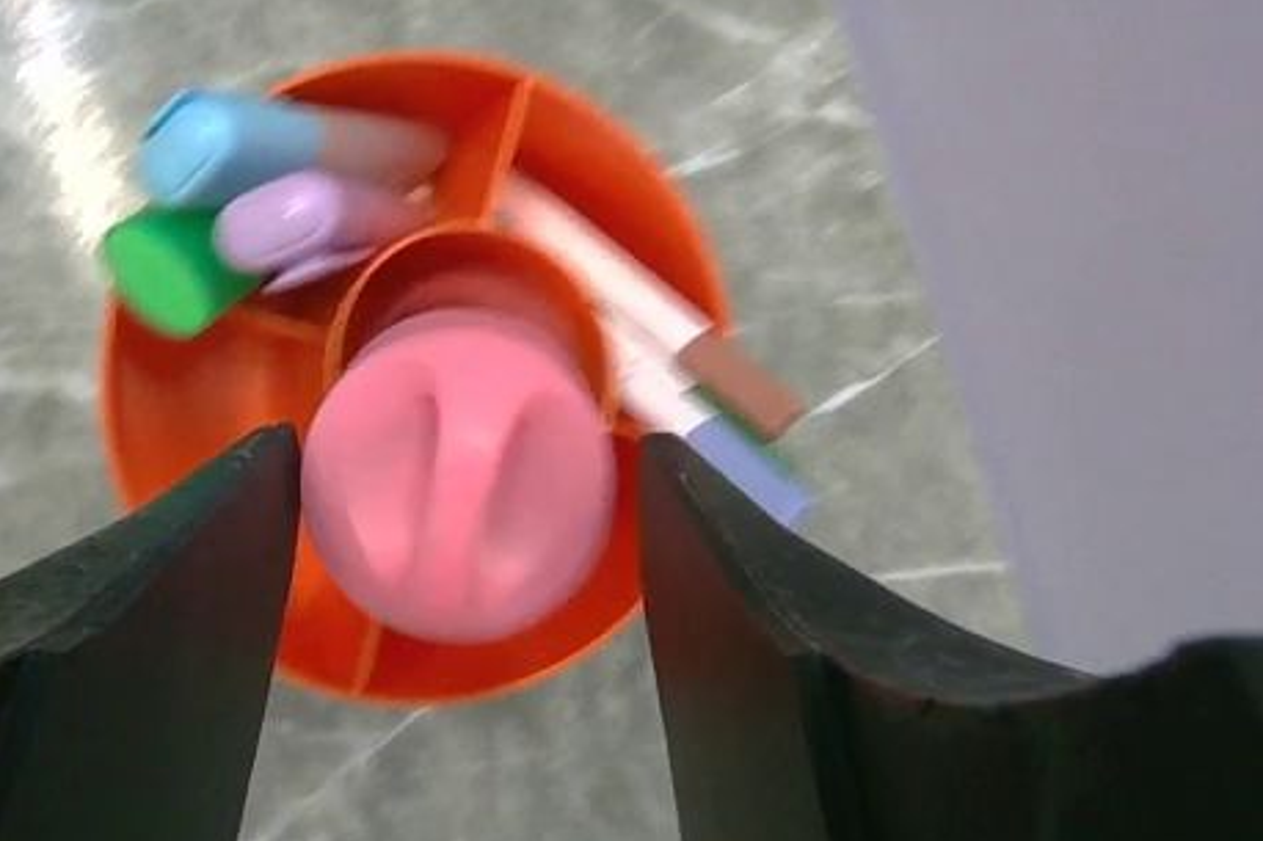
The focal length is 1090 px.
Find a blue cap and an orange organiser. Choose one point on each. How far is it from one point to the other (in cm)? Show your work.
Blue cap: pixel (213, 144), depth ≈ 19.8 cm
Orange organiser: pixel (177, 395), depth ≈ 27.2 cm
Offset across the image ≈ 5.8 cm
Depth offset = 27.2 − 19.8 = 7.4 cm
Total distance = √(offset across the image² + depth offset²) = √(5.8² + 7.4²) = 9.4 cm
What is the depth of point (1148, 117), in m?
0.314
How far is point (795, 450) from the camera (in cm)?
38.5
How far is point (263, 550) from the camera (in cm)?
13.1
